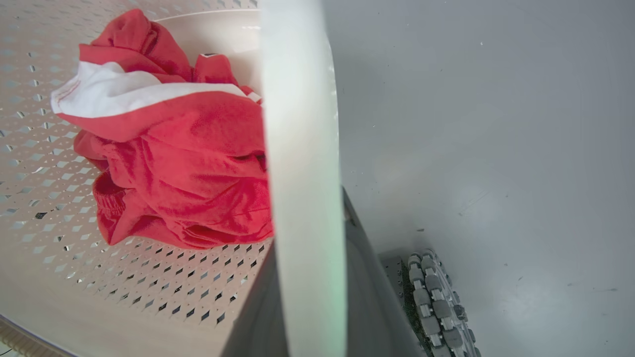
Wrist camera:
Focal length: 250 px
**Question:** Which one's nearer, pixel (x=541, y=308) or pixel (x=559, y=96)?
**Answer:** pixel (x=559, y=96)

**Question:** How far away from the viewer does pixel (x=510, y=246) sit? A rough figure will do.
**Answer:** 40 centimetres

**Question:** what is distance of pixel (x=229, y=136) to the camera
A rough figure will do.
**Answer:** 17 centimetres

**Question:** depth from camera for pixel (x=509, y=292)
A rough figure will do.
**Answer:** 42 centimetres

**Question:** What distance is pixel (x=564, y=217) from the camera at? A rough figure will do.
**Answer:** 36 centimetres

**Question:** How far off is pixel (x=473, y=62) from whoever took this picture? A rough figure will do.
**Answer:** 35 centimetres

**Question:** How long would a straight line from pixel (x=564, y=217) to pixel (x=541, y=308) be? A rough figure will do.
**Answer:** 18 centimetres

